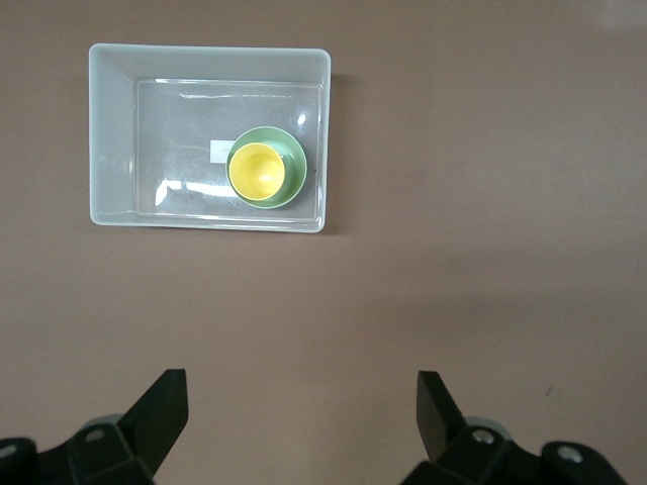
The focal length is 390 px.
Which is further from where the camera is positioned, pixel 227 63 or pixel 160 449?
pixel 227 63

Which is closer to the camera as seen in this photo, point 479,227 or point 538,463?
point 538,463

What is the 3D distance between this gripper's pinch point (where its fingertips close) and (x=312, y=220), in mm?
472

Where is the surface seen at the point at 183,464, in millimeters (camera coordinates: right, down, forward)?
(-244, 370, 661)

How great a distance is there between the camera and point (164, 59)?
53.7 centimetres

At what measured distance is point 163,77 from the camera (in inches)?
23.73

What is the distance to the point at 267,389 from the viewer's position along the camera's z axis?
2.125 feet

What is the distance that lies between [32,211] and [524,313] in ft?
2.663

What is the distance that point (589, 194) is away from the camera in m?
0.615

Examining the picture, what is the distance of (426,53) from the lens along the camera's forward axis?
1.972ft

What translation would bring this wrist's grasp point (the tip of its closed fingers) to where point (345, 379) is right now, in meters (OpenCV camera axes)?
(0.041, 0.156, 0.481)

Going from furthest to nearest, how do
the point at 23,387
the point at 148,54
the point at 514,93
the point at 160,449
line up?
the point at 23,387 > the point at 514,93 > the point at 148,54 > the point at 160,449

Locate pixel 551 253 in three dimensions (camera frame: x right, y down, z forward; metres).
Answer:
(0.360, 0.010, 0.623)

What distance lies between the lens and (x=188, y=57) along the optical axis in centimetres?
53.1

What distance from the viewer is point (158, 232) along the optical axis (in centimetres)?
62.8

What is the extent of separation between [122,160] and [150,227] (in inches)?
4.35

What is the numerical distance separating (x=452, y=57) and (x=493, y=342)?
45.7cm

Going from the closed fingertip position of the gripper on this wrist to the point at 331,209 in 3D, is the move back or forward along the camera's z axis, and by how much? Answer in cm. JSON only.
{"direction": "forward", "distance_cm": 45.8}

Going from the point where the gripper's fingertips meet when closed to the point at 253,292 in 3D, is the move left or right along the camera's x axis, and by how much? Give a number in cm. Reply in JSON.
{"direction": "left", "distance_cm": 10.8}

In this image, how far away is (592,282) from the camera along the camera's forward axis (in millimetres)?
627

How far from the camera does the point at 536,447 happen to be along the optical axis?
651 mm

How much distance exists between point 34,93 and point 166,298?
1.255 feet

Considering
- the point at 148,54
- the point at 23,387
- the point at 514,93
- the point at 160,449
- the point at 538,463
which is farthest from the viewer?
the point at 23,387

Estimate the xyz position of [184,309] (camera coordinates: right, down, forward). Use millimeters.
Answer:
(-232, 103, 638)

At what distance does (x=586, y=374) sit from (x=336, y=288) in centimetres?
43.7

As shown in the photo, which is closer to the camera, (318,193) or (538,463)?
(538,463)

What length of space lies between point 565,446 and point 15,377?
81.8 centimetres
